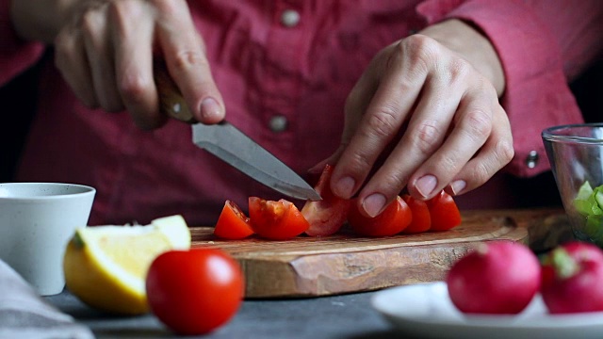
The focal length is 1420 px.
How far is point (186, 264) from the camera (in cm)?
71.2
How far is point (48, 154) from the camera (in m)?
1.20
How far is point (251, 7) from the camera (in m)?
1.11
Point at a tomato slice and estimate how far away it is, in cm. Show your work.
Pixel: (325, 208)
Edges: (322, 235), (330, 165)
Size in pixels = sqrt((330 - 322)^2 + (235 - 165)^2) = 70 px
Physical size: about 4.7 cm
Distance = focal length * physical size / size in pixels = 1420 * 4.7 / 70 = 95.3 cm
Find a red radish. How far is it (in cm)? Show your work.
Pixel: (495, 279)
Edges: (448, 291), (539, 266)
Size in pixels = sqrt((539 - 448)^2 + (291 - 266)^2) = 94 px
Physical size: about 4.6 cm
Distance = focal length * physical size / size in pixels = 1420 * 4.6 / 94 = 69.5 cm
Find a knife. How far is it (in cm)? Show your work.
Pixel: (231, 143)
Edges: (154, 75), (317, 200)
Size in pixels = sqrt((317 - 154)^2 + (200 - 75)^2) = 205 px
Physical size: about 13.5 cm
Distance = focal length * physical size / size in pixels = 1420 * 13.5 / 205 = 93.5 cm
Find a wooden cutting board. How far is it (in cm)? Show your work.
Pixel: (378, 254)
Edges: (194, 246), (570, 229)
Size in pixels = sqrt((570 - 194)^2 + (246 - 229)^2) = 376 px
Physical size: about 22.9 cm
Distance = focal length * physical size / size in pixels = 1420 * 22.9 / 376 = 86.5 cm
